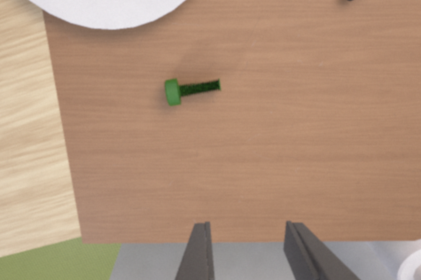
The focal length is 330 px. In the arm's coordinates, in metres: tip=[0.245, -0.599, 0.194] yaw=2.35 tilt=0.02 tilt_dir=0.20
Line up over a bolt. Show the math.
Bolt: at (183, 90)
Spot straight below the gripper: (214, 90)
Offset right in the picture ~ -0.035 m
Offset up in the picture ~ 0.005 m
Picture right, in the arm's axes = (cos(yaw), sin(yaw)) = (cos(2.35), sin(2.35)) = (-0.703, 0.711)
Picture up, in the arm's axes = (-sin(yaw), cos(yaw)) = (-0.711, -0.703)
Move = offset right * picture right + offset up * picture up = -0.035 * (-0.703, 0.711) + 0.005 * (-0.711, -0.703) = (0.021, -0.028) m
Target = tip + move = (0.245, -0.599) + (0.021, -0.028) = (0.266, -0.627) m
Distance to move = sqrt(0.021**2 + (-0.028)**2) = 0.035 m
Lined up before the move (within 0.02 m)? 0.035 >= 0.02, so no
